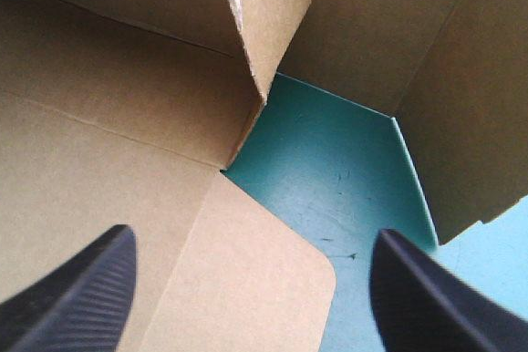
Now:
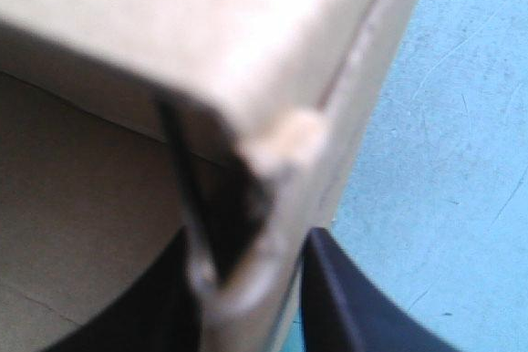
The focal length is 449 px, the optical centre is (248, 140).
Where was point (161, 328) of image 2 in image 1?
on the gripper
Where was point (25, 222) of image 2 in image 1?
[44, 84]
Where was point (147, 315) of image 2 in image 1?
on the gripper
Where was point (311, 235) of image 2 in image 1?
on the gripper
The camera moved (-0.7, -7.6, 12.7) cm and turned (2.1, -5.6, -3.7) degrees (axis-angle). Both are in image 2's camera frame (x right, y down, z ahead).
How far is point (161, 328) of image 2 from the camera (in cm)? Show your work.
Match in image 1: it moves with the camera, so can't triangulate
Estimated depth ≈ 7.3 cm
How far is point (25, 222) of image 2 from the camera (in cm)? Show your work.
Match in image 1: (44, 84)
Lens distortion: small
Without the rotation = (44, 84) rotated by (-2.1, 5.6, 3.7) degrees = (99, 91)
Parallax in y = 91 - 222 = -131 px
Pixels from centre = 91 - 140 = -49 px
Depth = (focal length · move down - pixels from centre · move ahead) / parallax = (449 · (-7.6) - (-49) · 12.7) / (-131) = (-3412.4 - (-622.3)) / (-131) = -2790.1 / (-131) = 21.3 cm
